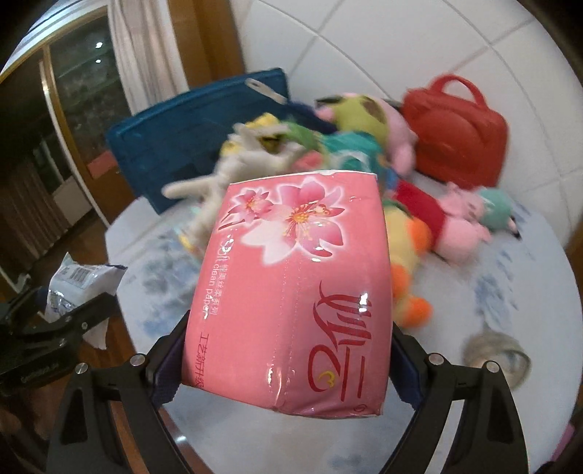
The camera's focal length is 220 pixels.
How much extra distance from the camera does pixel (134, 290) have compared with pixel (237, 377)? No need to be exact.

320 millimeters

Tell me the distance from the viewpoint to the pink flowered tissue pack located at (291, 287). No need to be exact.

83 millimeters

Tell me the distance from the viewpoint to pixel (316, 70). No need to be exact.

668 millimeters

how far is it pixel (134, 290) to the pink flowered tissue pack located at (291, 287)
No need to be exact.

454 millimeters

Could you estimate how far pixel (224, 361) is from the camera? No need to be exact.

76 millimeters

How far away does pixel (349, 343) sit from the point where this was shot? No need to be exact.

72 millimeters

Order pixel (241, 267) and pixel (427, 309) by distance to the camera: which is closest?

Pixel (241, 267)

